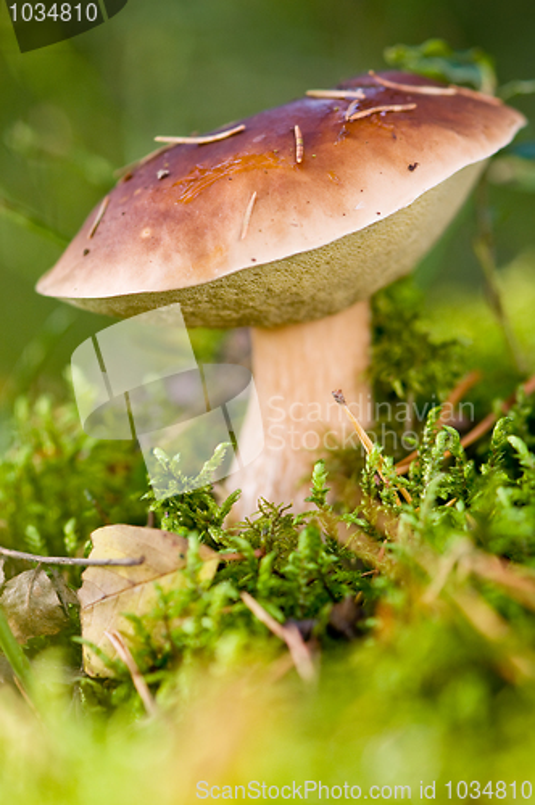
| camera depth of the dry brown leaf @ (129, 583) (millimetres) | 120 |
| estimated depth of the thin twig @ (434, 89) (millimetres) | 159 |
| estimated 3D distance, the pine needle on cap @ (379, 110) to point (229, 619) (millimetres) | 116 |
| depth to point (265, 421) (millimetres) | 189 |
| the pine needle on cap @ (379, 110) distance from lens (millimetres) | 142 |
| point (519, 651) distance from lens (millimetres) | 89 |
